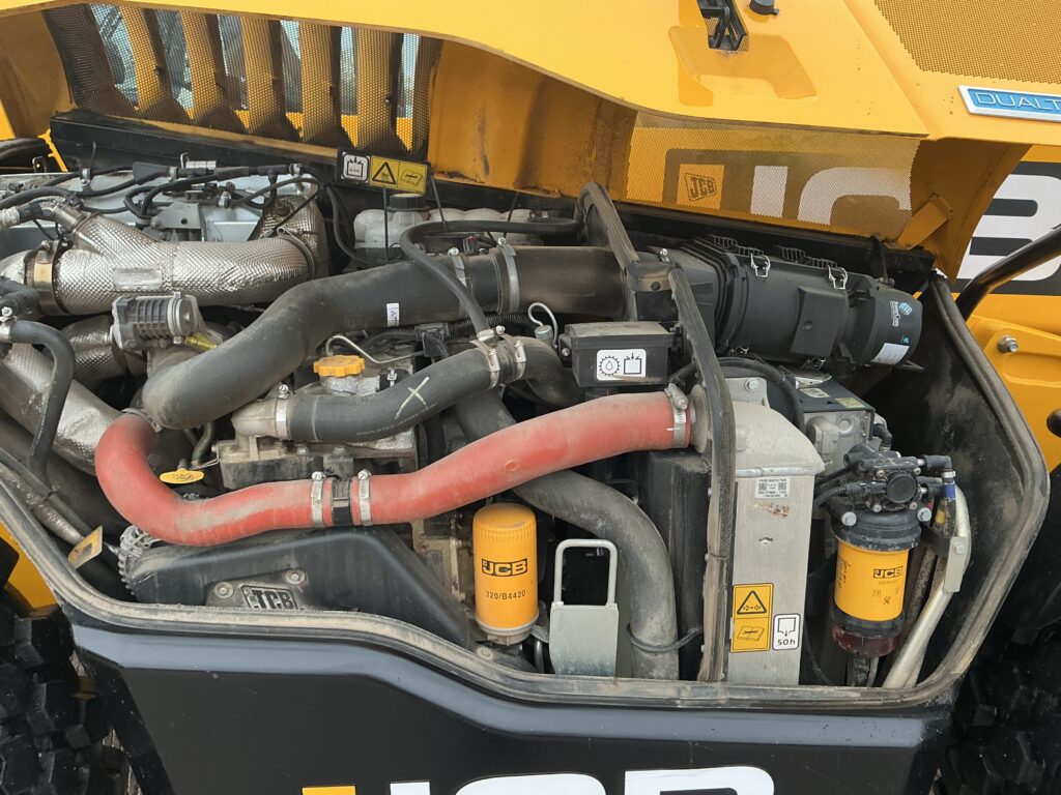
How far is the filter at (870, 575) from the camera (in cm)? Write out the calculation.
Endpoints: (878, 513), (873, 657)
Real size ≈ 18.6 cm
Size in pixels = √((878 - 873)² + (657 - 513)²) = 144 px
Focal length ≈ 860 px
Distance from the camera = focal length · real size / size in pixels = 860 · 18.6 / 144 = 111.1 cm
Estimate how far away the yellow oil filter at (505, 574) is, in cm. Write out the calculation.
Endpoints: (503, 502), (506, 645)
Real size ≈ 21.2 cm
Size in pixels = √((506 - 503)² + (645 - 502)²) = 143 px
Distance from the camera = focal length · real size / size in pixels = 860 · 21.2 / 143 = 127.5 cm
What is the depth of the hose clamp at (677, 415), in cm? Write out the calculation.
Endpoints: (673, 383), (682, 448)
Real size ≈ 8.2 cm
Size in pixels = √((682 - 673)² + (448 - 383)²) = 66 px
Distance from the camera = focal length · real size / size in pixels = 860 · 8.2 / 66 = 106.8 cm
